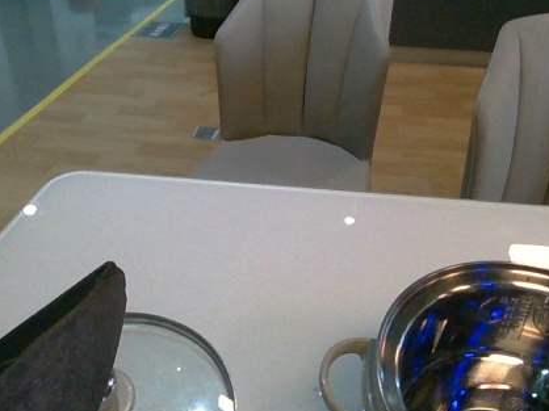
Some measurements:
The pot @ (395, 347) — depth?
about 37.2 cm
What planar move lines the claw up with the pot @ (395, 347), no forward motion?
right by 6.6 cm, then down by 22.2 cm
